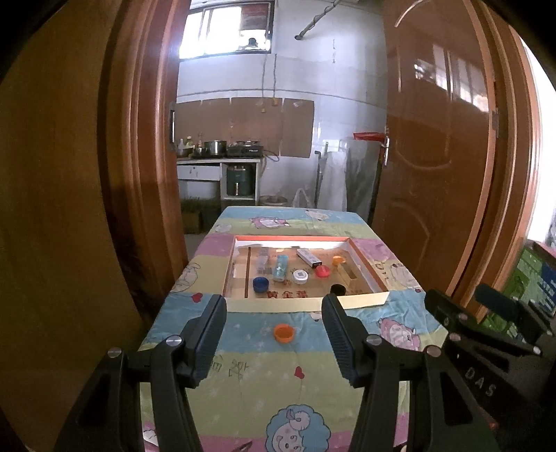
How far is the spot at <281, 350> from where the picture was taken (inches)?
about 10.8 inches

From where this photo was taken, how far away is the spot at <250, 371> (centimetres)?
about 24.2 centimetres

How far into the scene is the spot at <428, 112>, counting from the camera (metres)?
about 0.601 metres

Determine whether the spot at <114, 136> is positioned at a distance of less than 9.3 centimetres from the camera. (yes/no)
no

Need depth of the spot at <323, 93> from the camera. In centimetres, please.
about 185.4 centimetres

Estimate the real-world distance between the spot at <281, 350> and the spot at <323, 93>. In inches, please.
about 95.6 inches

